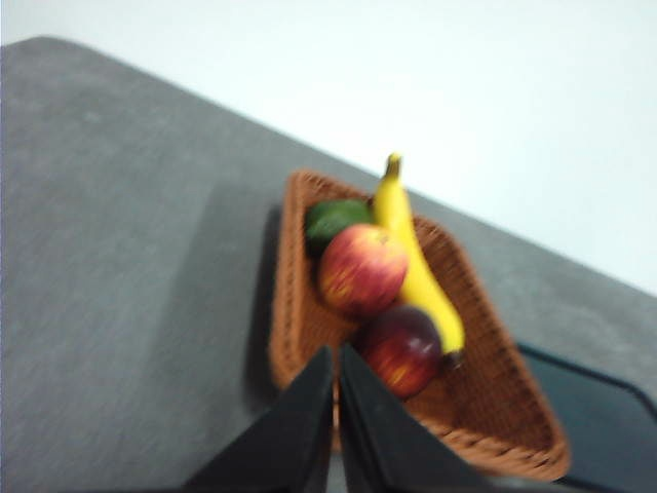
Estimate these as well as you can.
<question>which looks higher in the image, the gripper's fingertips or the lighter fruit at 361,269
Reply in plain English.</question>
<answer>In the image, the lighter fruit at 361,269 appears higher than the gripper's fingertips.</answer>
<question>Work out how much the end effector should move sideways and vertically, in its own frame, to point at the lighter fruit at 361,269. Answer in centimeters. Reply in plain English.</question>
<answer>The sideways and vertical offset from the gripper's axis to the lighter fruit at 361,269 is 1.8 centimeters right and 6.7 centimeters down.</answer>
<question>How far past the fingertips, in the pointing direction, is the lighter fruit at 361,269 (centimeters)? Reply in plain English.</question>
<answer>The forward offset of the lighter fruit at 361,269 from the gripper's fingertips along the gripper's pointing direction is 21.7 centimeters.</answer>
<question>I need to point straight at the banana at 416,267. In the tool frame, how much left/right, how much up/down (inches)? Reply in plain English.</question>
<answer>To line the gripper up with the banana at 416,267 in its own frame, it should move 2.8 inches right and 3.6 inches down.</answer>
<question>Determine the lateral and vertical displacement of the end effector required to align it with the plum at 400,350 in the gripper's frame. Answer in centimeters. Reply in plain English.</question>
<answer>Aligning the claw with the plum at 400,350 in gripper coordinates takes 4.0 centimeters right and 9.4 centimeters down.</answer>
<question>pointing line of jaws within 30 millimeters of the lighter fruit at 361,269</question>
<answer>No.</answer>
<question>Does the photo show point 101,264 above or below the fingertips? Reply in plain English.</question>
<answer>In the photo, point 101,264 is above the fingertips.</answer>
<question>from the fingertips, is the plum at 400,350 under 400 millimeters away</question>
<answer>Yes.</answer>
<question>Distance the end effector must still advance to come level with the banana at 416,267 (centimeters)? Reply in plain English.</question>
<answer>The banana at 416,267 lies ahead of the gripper tips, along the gripper axis, by 27.8 centimeters.</answer>
